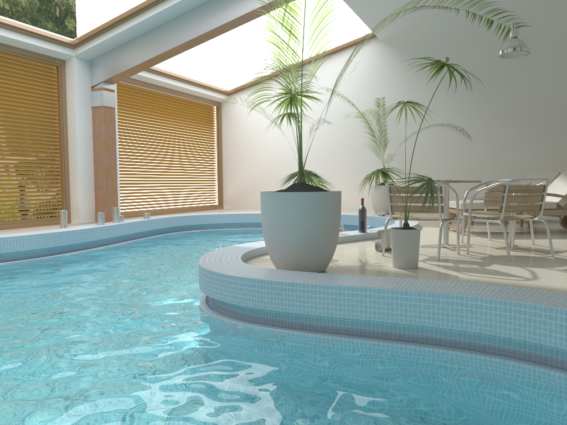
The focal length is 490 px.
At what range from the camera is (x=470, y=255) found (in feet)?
15.5

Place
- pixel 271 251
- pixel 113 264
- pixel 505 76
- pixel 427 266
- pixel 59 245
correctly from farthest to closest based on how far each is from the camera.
1. pixel 505 76
2. pixel 59 245
3. pixel 113 264
4. pixel 427 266
5. pixel 271 251

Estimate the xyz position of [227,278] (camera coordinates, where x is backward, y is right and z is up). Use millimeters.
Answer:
(-3453, -391, -465)

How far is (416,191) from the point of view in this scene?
371 centimetres

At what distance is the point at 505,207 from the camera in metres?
4.46

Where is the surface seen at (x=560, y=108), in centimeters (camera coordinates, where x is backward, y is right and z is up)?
(-1036, 585, 220)

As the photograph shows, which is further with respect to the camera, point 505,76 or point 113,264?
point 505,76

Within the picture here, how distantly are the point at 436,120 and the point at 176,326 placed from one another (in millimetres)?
9596

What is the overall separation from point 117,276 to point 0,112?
15.6 feet

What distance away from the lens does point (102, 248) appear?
760cm

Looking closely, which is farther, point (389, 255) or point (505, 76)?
point (505, 76)

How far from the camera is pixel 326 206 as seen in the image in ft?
12.2

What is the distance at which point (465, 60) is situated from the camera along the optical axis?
1109 cm

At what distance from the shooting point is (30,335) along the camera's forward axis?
3187mm

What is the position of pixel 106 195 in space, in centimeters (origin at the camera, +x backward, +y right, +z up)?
(-926, -335, 32)

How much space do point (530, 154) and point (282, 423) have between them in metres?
10.4

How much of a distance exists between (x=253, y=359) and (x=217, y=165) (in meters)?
11.5

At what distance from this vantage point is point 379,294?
2.95 m

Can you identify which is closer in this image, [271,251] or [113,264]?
[271,251]

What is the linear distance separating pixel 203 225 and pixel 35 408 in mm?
8379

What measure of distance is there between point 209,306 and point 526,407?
2415mm

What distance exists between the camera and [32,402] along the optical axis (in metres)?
2.20

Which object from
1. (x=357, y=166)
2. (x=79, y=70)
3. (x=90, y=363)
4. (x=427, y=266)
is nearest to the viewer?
(x=90, y=363)
